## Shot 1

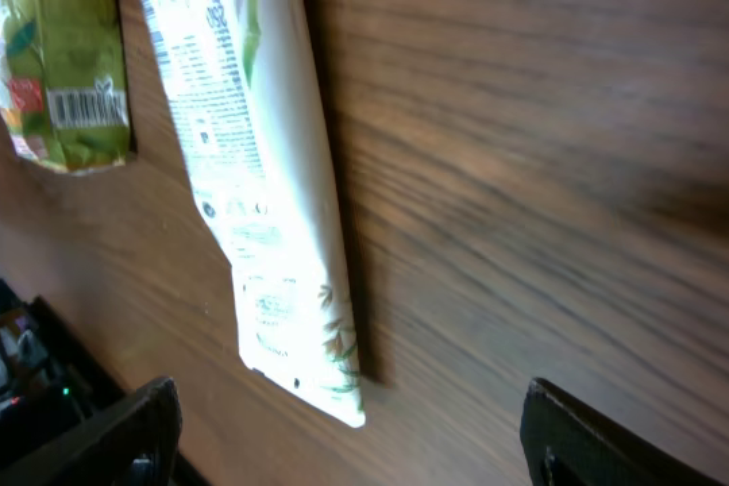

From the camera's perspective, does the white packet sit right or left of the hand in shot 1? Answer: Left.
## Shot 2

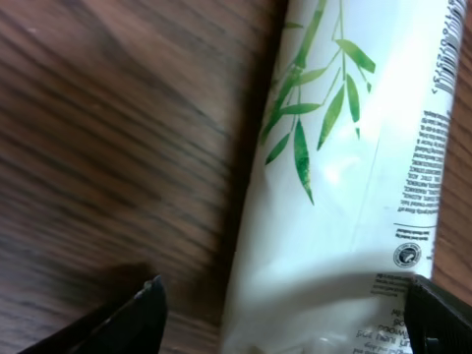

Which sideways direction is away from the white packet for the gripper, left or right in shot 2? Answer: Left.
